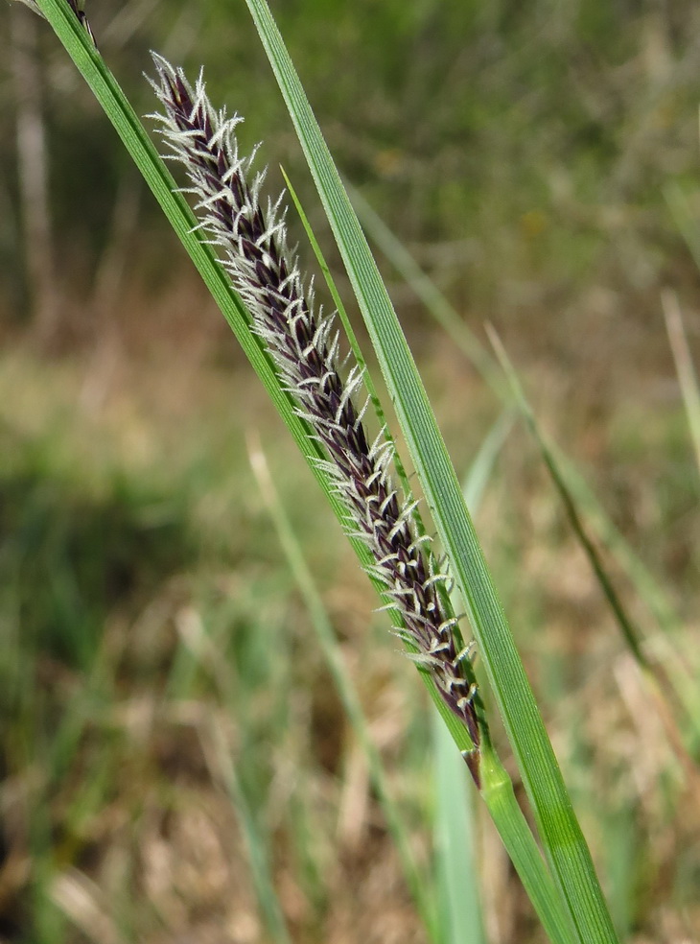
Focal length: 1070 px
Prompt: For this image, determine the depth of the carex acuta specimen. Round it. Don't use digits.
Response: seven centimetres

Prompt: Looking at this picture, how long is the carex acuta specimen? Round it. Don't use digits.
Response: five centimetres

